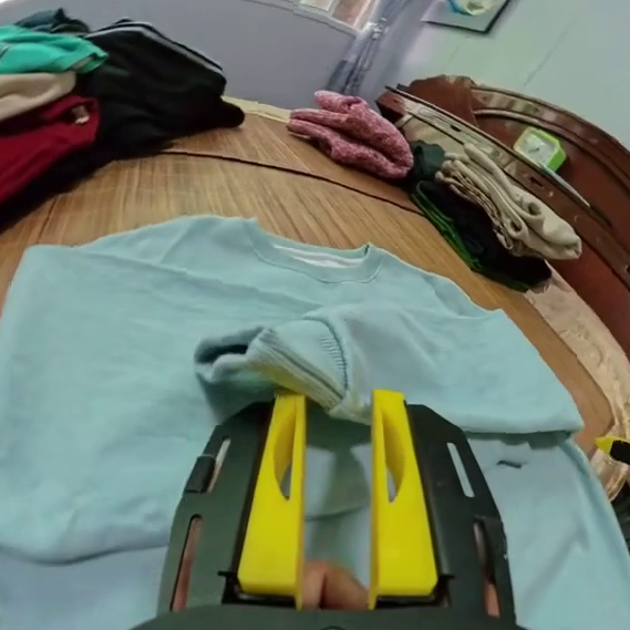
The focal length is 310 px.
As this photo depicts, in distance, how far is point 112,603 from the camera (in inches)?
4.12

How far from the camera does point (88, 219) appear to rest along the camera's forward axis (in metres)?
0.382

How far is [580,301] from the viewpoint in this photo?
0.870 m

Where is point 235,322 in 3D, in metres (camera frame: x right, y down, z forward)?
(-0.080, 0.006, 0.312)

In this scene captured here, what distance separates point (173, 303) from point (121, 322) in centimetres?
5.7

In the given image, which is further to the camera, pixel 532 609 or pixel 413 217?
pixel 413 217

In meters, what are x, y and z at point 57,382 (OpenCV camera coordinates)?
(-0.203, 0.038, 0.195)

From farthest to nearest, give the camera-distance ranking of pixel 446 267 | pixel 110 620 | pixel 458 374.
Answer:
pixel 446 267
pixel 458 374
pixel 110 620

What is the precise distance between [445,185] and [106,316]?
3.194 feet

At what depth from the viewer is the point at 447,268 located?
2.379 feet

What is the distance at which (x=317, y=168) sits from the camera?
2.846ft

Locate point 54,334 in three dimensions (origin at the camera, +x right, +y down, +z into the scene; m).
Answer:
(-0.228, 0.002, 0.223)

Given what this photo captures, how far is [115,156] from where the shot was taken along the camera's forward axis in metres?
0.533

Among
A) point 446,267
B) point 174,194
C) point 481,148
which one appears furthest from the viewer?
point 481,148

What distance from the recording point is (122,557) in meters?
0.129

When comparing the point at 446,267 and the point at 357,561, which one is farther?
the point at 446,267

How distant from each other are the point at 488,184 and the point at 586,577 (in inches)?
36.96

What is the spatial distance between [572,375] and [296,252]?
0.743m

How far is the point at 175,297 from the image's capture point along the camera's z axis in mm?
313

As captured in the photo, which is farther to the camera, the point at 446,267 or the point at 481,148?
the point at 481,148

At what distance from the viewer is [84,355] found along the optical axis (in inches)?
8.77

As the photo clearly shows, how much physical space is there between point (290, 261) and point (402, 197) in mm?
760

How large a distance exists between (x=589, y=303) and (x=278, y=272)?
113.4 centimetres
